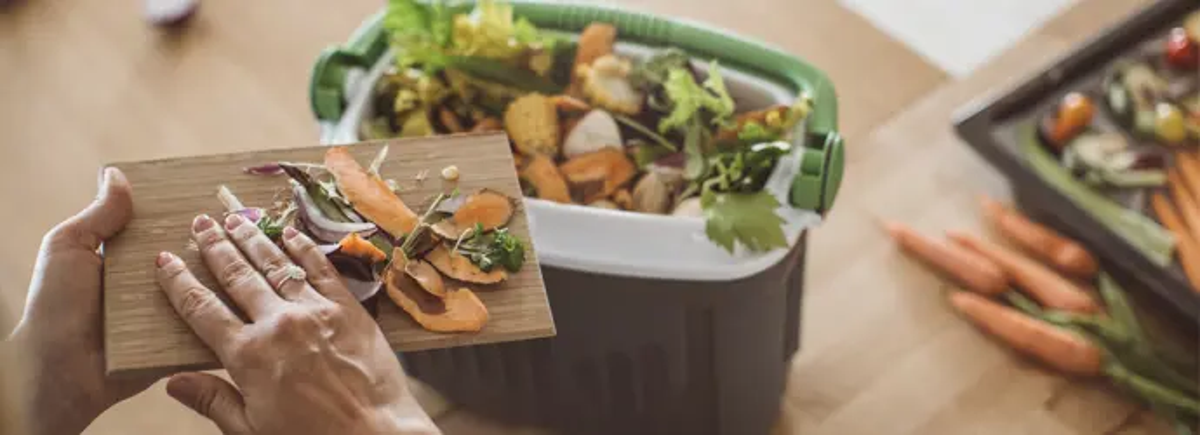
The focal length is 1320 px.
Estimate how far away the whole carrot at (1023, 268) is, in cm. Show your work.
Endpoints: (953, 232), (1093, 312)
Real size ≈ 18.7 cm
Size in pixels = √((1093 − 953)² + (312 − 232)²) = 161 px
Depth = focal length × real size / size in pixels = 1320 × 18.7 / 161 = 153.3 cm
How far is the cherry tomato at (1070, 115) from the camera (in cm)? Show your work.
Endpoints: (1085, 95), (1056, 145)
Real size ≈ 6.8 cm
Size in pixels = √((1085 − 1056)² + (145 − 95)²) = 58 px
Depth = focal length × real size / size in pixels = 1320 × 6.8 / 58 = 154.8 cm
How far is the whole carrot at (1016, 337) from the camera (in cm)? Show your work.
Endpoints: (950, 302), (1102, 361)
Real size ≈ 18.1 cm
Size in pixels = √((1102 − 950)² + (361 − 302)²) = 163 px
Depth = focal length × real size / size in pixels = 1320 × 18.1 / 163 = 146.6 cm
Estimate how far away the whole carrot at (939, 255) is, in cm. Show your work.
Endpoints: (885, 228), (1008, 282)
Real size ≈ 15.7 cm
Size in pixels = √((1008 − 885)² + (282 − 228)²) = 134 px
Depth = focal length × real size / size in pixels = 1320 × 15.7 / 134 = 154.7 cm
